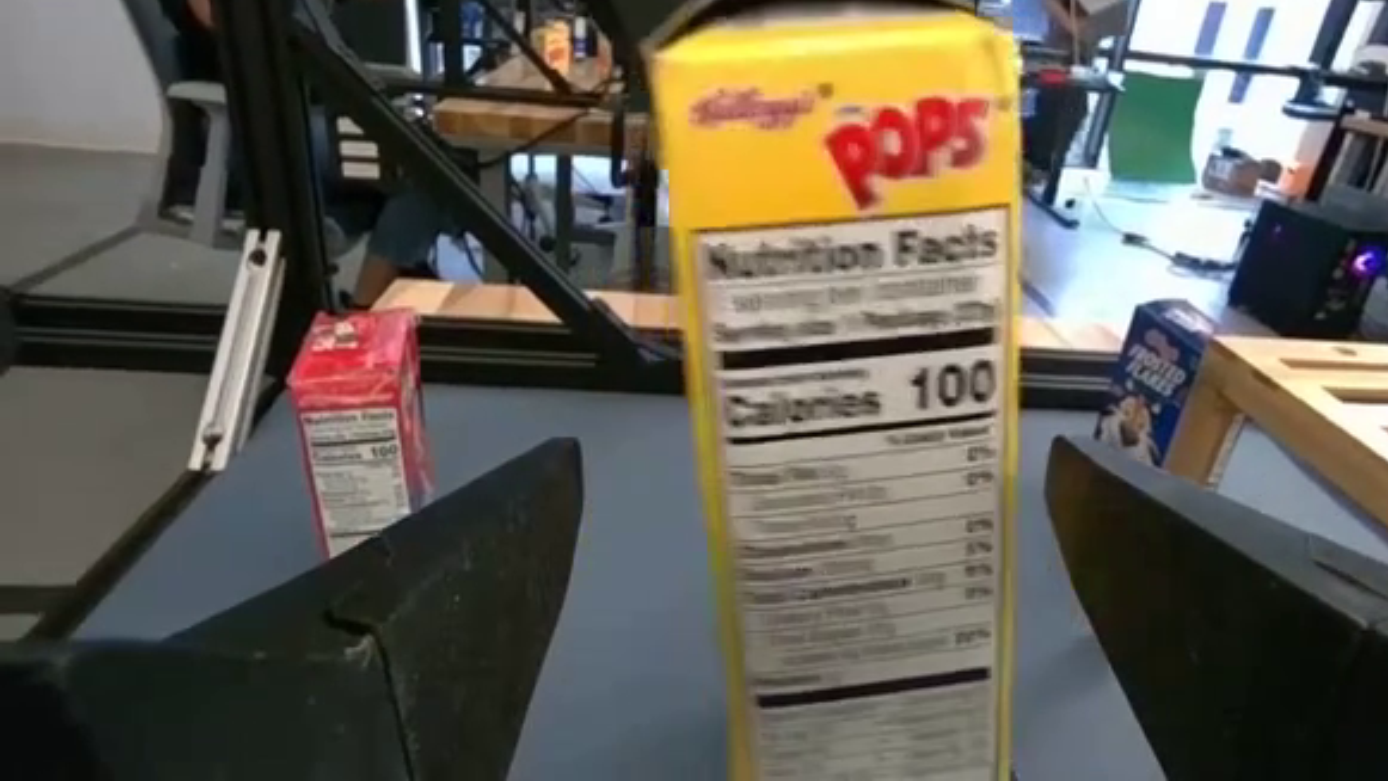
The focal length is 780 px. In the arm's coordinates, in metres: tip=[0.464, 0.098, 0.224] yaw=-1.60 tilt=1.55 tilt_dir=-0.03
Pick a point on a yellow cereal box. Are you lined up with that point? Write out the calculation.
Yellow cereal box: pixel (837, 84)
Going straight down, the gripper lands at: (832, 478)
Offset right in the image ≈ -0.006 m
Offset up in the image ≈ -0.005 m, after correcting for the viewing angle (in raw pixels, the point is above the landing spot)
Image right, in the arm's axes = (cos(yaw), sin(yaw)) = (cos(-1.60), sin(-1.60)) = (-0.029, -1.000)
Image up, in the arm's axes = (-sin(yaw), cos(yaw)) = (1.000, -0.029)
Move = offset right × image right + offset up × image up = -0.006 × (-0.029, -1.000) + (-0.005) × (1.000, -0.029) = (-0.005, 0.006) m
Target = tip + move = (0.464, 0.098) + (-0.005, 0.006) = (0.459, 0.104) m
Length of the move = √((-0.005)² + 0.006²) = 0.008 m
Lined up (within 0.02 m)? 0.008 < 0.02, so yes
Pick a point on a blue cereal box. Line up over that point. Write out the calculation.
Blue cereal box: pixel (1171, 330)
Going straight down, the gripper lands at: (832, 478)
Offset right in the image ≈ 0.238 m
Offset up in the image ≈ 0.327 m
Image right, in the arm's axes = (cos(yaw), sin(yaw)) = (cos(-1.60), sin(-1.60)) = (-0.029, -1.000)
Image up, in the arm's axes = (-sin(yaw), cos(yaw)) = (1.000, -0.029)
Move = offset right × image right + offset up × image up = 0.238 × (-0.029, -1.000) + 0.327 × (1.000, -0.029) = (0.320, -0.247) m
Target = tip + move = (0.464, 0.098) + (0.320, -0.247) = (0.784, -0.149) m
Length of the move = √(0.320² + (-0.247)²) = 0.404 m
Lined up before moving (within 0.02 m)? 0.404 ≥ 0.02, so no
